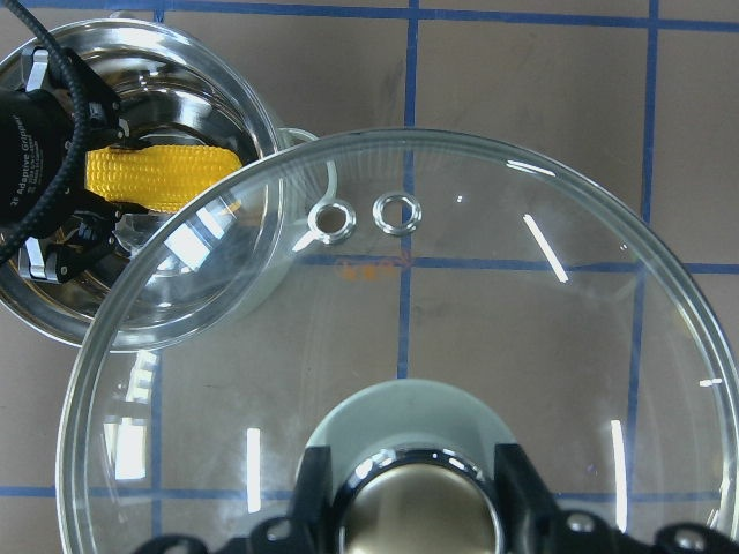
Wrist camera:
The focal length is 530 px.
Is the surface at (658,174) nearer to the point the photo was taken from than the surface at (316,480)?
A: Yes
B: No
B: No
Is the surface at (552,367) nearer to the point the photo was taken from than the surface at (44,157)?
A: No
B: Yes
A: No
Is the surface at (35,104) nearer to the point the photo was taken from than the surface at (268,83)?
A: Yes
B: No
A: Yes
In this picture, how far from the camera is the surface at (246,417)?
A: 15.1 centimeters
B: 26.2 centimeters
B: 26.2 centimeters
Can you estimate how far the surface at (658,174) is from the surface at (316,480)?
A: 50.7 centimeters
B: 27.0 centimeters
A: 50.7 centimeters
